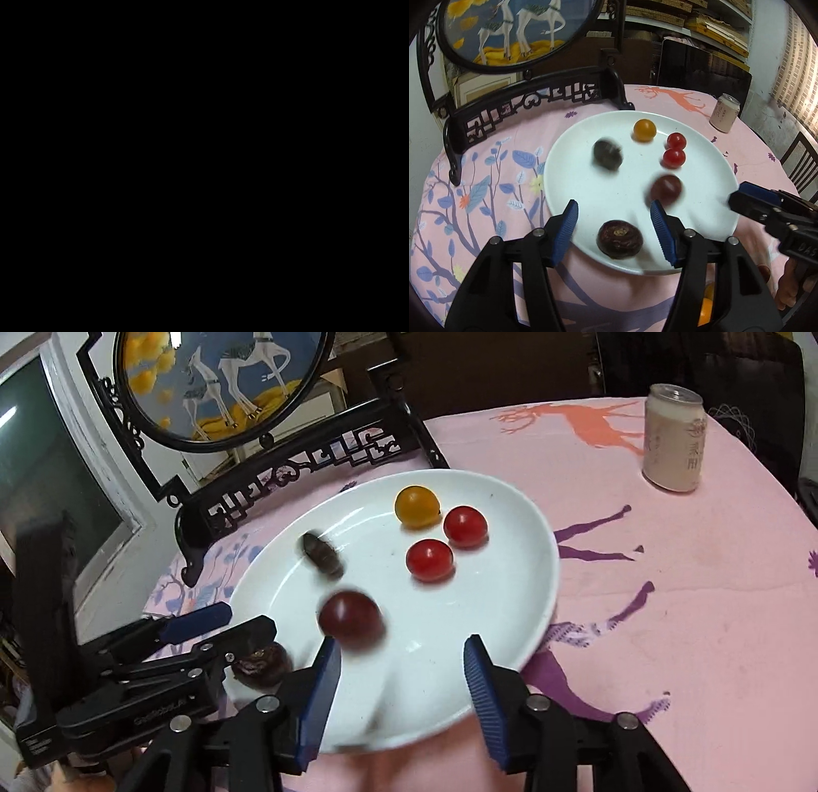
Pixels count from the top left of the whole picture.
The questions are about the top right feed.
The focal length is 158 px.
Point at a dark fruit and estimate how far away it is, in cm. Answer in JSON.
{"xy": [620, 239], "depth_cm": 11.8}
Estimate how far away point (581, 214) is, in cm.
15.9
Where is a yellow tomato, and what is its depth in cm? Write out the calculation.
Location: (645, 130)
Edge pixels: (643, 143), (646, 118)
Size in the image = sqrt((646 - 643)^2 + (143 - 118)^2) = 25 px
Real size ≈ 4.0 cm
Distance from the camera = focal length * real size / size in the image = 158 * 4.0 / 25 = 25.3 cm
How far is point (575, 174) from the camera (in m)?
0.193
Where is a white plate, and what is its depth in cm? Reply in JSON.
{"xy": [588, 194], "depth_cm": 18.0}
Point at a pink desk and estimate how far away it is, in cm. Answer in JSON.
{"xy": [511, 179], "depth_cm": 18.3}
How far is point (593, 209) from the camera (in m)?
0.166
